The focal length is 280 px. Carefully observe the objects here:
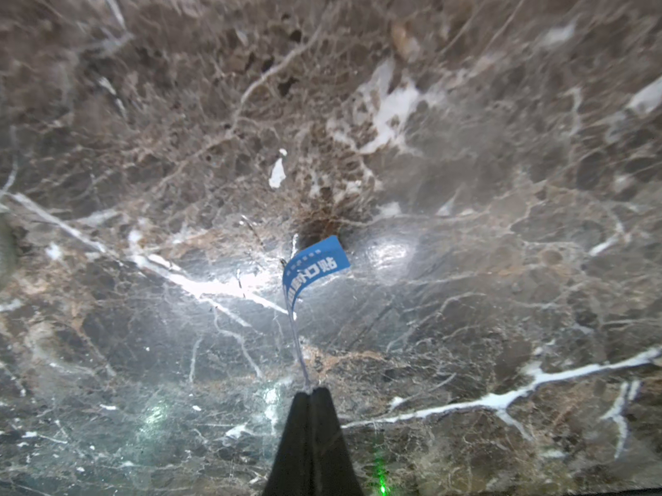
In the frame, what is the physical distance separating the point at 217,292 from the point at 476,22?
0.462ft

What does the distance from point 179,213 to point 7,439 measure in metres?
0.225

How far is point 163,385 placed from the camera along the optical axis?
160 mm

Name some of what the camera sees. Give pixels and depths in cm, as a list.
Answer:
- label (317, 264): 12.1 cm

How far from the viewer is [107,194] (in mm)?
111

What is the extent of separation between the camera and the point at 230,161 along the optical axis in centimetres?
10.7

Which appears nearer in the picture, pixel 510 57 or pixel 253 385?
pixel 510 57

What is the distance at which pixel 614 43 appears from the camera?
3.79 inches

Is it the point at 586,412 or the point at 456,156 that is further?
the point at 586,412

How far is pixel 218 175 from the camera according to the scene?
0.109 m

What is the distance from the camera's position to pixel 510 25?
0.093m

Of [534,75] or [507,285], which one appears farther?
[507,285]

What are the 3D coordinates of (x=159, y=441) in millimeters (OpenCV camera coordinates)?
(-118, 123, 182)

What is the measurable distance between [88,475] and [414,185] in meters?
0.300

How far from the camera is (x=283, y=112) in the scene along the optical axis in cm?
10.1

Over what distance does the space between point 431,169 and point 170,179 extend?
0.343 feet

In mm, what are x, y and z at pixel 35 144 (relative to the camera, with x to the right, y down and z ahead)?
(-118, -38, 102)

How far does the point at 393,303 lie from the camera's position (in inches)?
5.41
